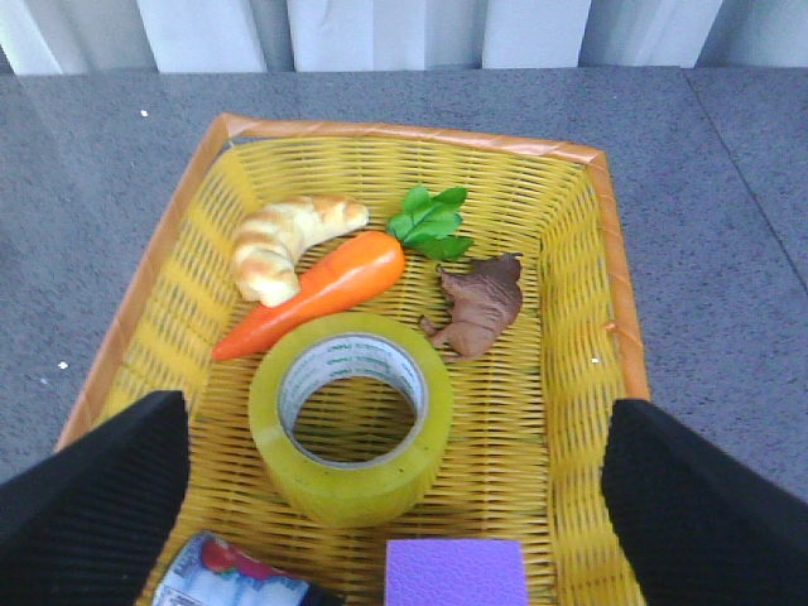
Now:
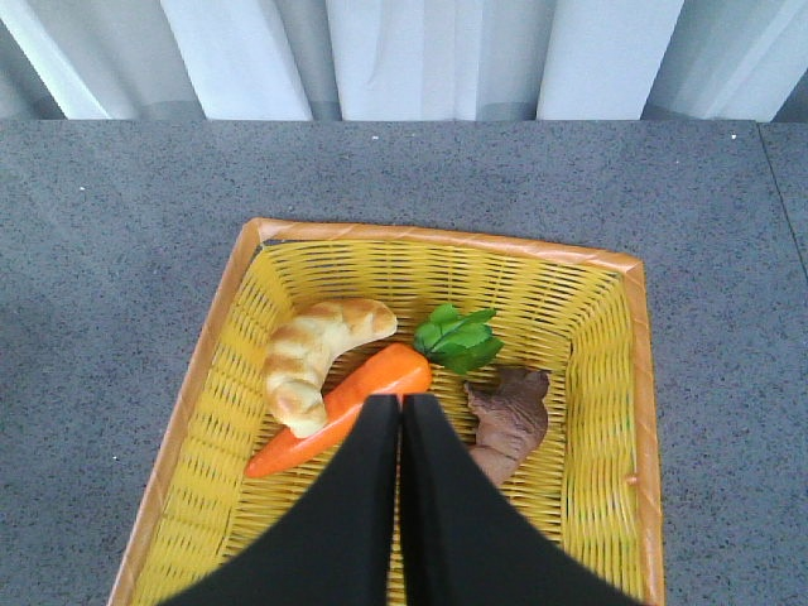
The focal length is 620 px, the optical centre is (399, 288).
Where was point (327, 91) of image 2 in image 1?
[280, 49]
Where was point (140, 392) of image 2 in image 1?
[94, 302]
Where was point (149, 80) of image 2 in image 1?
[102, 37]
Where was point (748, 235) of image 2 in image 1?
[686, 150]
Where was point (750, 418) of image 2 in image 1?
[710, 294]
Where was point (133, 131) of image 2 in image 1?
[85, 83]
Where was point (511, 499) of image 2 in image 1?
[491, 374]
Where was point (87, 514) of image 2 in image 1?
[34, 417]
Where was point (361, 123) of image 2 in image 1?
[315, 73]
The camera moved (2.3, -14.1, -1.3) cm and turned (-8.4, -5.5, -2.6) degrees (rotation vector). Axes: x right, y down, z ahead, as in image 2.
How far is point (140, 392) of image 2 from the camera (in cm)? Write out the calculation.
In image 1: (94, 302)
Lens distortion: small
Corrected for the turn = (94, 302) rotated by (8.4, 5.5, 2.6) degrees = (164, 200)
Disparity in y = 200 - 392 = -192 px
Pixels from centre = 200 - 288 = -88 px
Depth = (focal length * move down - pixels from centre * move ahead) / disparity = (620 * (-14.1) - (-88) * (-1.3)) / (-192) = (-8742 - 114.4) / (-192) = -8856.4 / (-192) = 46.1 cm
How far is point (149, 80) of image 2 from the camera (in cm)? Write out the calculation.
In image 1: (102, 37)
Lens distortion: small
Corrected for the turn = (102, 37) rotated by (8.4, 5.5, 2.6) degrees = (167, -76)
Disparity in y = -76 - 80 = -156 px
Pixels from centre = -76 - 288 = -364 px
Depth = (focal length * move down - pixels from centre * move ahead) / disparity = (620 * (-14.1) - (-364) * (-1.3)) / (-156) = (-8742 - 473.2) / (-156) = -9215.2 / (-156) = 59.1 cm
